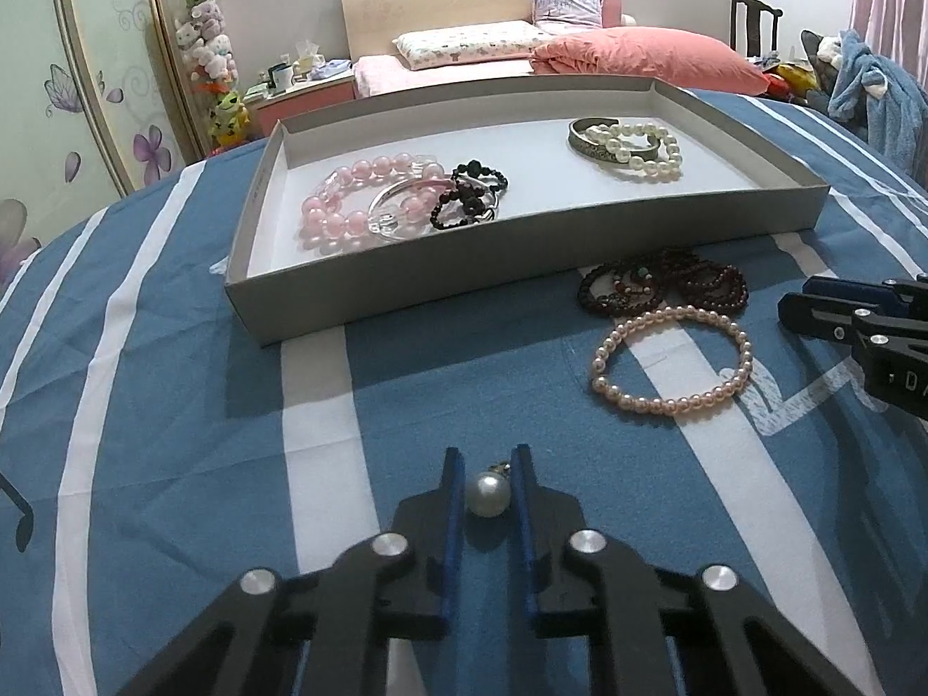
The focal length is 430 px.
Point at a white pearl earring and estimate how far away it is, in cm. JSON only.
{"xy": [488, 494], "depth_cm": 11.5}
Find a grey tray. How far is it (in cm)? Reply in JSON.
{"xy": [531, 264], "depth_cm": 17.2}
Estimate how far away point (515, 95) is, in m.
0.298
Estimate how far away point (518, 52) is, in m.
1.476
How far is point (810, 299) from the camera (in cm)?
14.2
